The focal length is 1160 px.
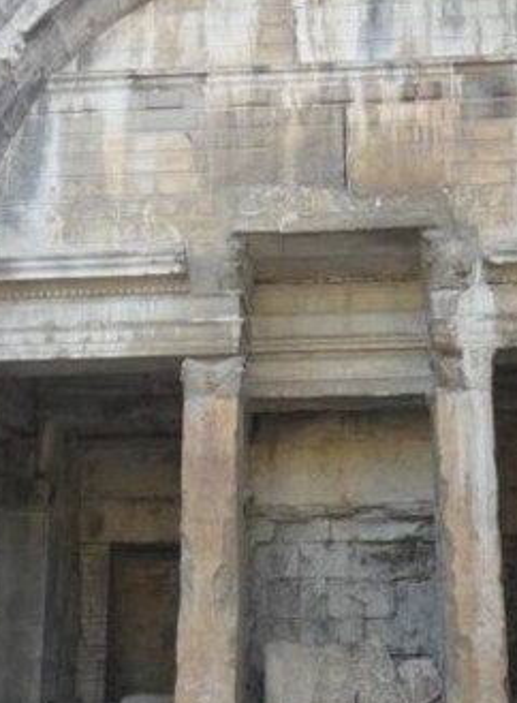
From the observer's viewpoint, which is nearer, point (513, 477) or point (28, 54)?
point (28, 54)

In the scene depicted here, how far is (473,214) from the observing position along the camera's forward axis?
26.8ft

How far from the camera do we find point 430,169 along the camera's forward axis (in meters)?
8.30

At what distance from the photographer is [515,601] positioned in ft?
36.0

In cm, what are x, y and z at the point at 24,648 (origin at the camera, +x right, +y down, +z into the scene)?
(-205, 260, 1011)

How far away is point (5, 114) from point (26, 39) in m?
0.54

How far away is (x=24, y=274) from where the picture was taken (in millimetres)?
8205

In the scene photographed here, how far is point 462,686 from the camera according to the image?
274 inches

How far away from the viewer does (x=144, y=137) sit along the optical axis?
8637 mm

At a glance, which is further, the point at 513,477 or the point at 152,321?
the point at 513,477

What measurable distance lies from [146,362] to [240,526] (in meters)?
1.38

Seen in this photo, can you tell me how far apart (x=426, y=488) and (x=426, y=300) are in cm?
199

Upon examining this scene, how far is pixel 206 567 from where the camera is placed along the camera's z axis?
24.3 ft

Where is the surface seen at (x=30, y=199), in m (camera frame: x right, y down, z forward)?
(-1.64, -1.09, 8.57)

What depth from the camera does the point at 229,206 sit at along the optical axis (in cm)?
833

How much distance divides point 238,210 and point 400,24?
198cm

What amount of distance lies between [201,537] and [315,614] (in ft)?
7.32

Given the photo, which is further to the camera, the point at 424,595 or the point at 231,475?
the point at 424,595

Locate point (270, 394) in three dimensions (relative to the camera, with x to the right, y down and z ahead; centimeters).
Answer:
(9, 31, 838)

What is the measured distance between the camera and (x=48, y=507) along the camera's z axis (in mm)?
10547

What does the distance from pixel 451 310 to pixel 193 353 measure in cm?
178
